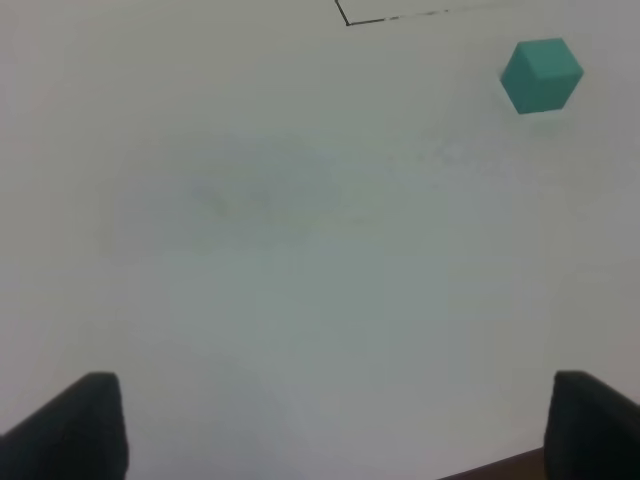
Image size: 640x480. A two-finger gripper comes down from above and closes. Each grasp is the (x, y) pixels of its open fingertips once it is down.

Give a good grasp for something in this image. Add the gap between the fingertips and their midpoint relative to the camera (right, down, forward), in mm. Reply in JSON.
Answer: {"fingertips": [[508, 56], [572, 114]], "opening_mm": 73, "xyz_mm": [175, -120, 485]}

